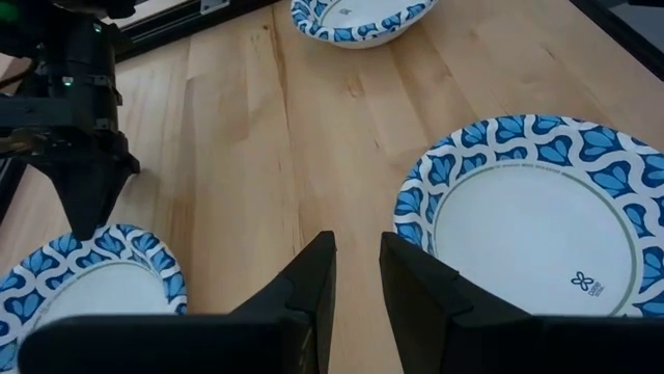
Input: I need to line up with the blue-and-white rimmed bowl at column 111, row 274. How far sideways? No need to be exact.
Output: left: 23 cm
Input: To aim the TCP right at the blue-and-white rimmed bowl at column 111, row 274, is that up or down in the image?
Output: down
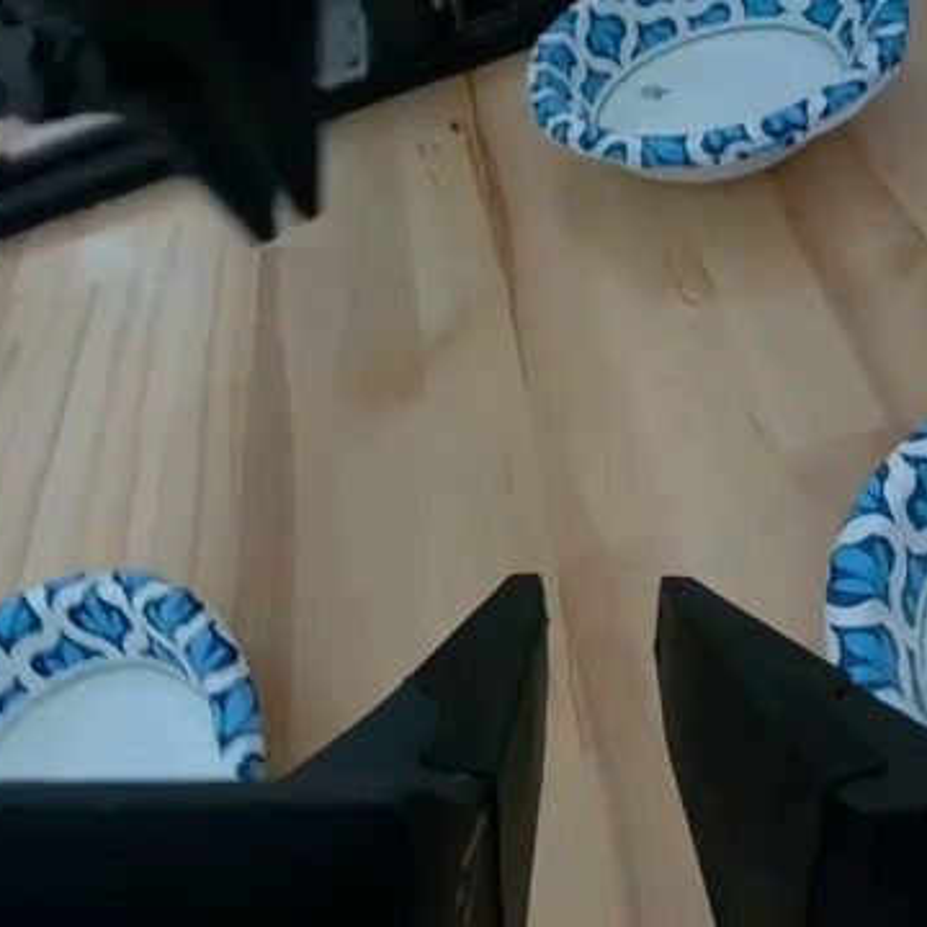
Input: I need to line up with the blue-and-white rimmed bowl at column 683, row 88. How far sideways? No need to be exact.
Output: right: 6 cm
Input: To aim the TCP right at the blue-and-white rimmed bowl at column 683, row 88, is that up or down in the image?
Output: up
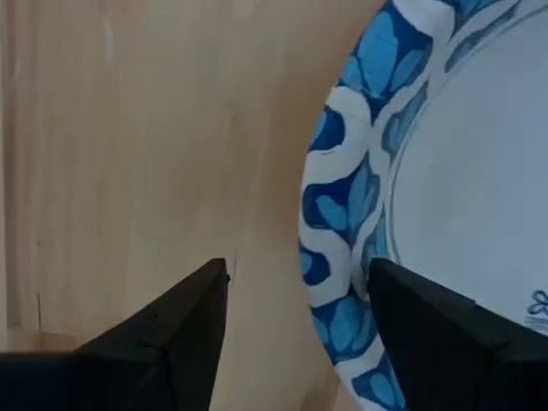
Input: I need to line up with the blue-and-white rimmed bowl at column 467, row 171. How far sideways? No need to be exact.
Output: right: 6 cm
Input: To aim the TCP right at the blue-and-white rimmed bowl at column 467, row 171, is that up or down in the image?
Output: up
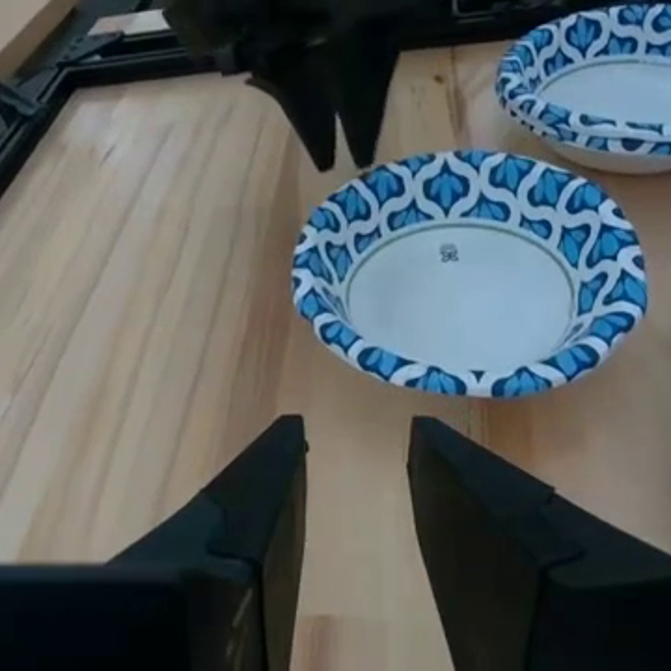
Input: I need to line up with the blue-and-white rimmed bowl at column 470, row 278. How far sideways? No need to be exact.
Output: right: 8 cm
